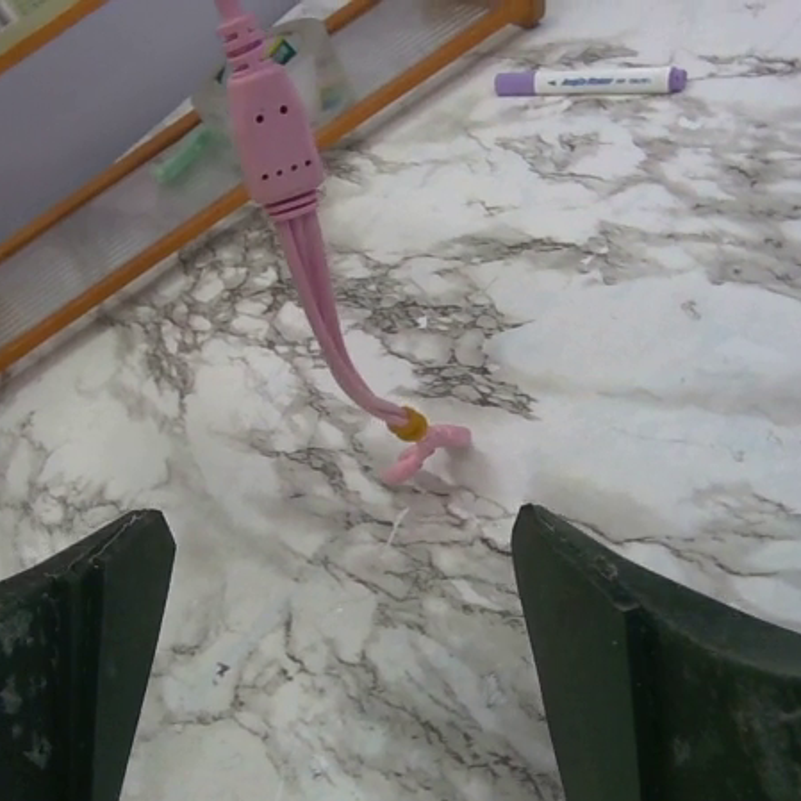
[request] Find: distance between gripper tips and the purple marker. [centimetres] Roughly is fine.
[reply] About 38cm.
